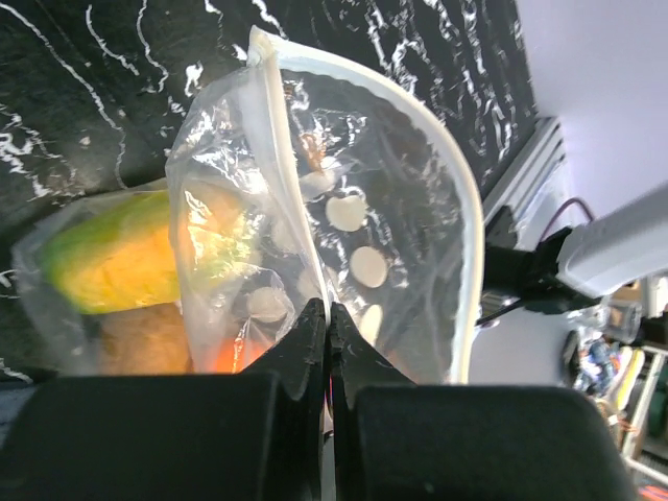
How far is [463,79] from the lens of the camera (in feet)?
1.564

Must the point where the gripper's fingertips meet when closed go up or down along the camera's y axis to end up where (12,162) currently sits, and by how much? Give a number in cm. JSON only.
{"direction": "up", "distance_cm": 6.8}

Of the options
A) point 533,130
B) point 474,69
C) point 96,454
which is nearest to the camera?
point 96,454

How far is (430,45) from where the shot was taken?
16.90 inches

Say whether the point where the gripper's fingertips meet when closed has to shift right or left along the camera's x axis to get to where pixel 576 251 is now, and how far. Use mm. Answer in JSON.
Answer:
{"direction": "right", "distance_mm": 236}

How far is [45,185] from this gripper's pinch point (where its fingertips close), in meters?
0.187

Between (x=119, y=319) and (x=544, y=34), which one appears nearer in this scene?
(x=119, y=319)

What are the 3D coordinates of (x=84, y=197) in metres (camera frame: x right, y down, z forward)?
(-0.149, -0.033, 0.238)

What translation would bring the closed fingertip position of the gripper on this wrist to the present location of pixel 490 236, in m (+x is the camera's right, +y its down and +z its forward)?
(0.214, -0.044, 0.407)

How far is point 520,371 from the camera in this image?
0.698 metres

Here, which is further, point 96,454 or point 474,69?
point 474,69

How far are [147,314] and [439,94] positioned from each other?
372 millimetres

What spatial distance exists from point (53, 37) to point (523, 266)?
47.7cm

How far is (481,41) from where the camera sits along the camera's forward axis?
491mm

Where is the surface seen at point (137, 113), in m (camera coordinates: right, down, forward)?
(-0.123, -0.088, 0.251)

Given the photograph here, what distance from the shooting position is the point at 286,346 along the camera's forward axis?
3.85 inches

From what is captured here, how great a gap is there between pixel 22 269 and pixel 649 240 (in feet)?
1.423

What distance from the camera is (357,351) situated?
0.096m

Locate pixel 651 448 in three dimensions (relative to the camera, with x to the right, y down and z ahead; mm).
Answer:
(2562, 1571, 3265)

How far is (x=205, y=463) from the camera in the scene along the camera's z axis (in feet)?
0.098

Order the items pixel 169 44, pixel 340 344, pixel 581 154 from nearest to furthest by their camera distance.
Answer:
pixel 340 344 → pixel 169 44 → pixel 581 154

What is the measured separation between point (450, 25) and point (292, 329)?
455 millimetres

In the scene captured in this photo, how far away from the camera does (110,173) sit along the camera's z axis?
0.246m

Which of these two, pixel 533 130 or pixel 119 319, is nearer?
pixel 119 319

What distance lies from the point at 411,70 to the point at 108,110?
0.965 feet

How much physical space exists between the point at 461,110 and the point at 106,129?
0.387 metres

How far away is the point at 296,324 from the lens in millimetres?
115
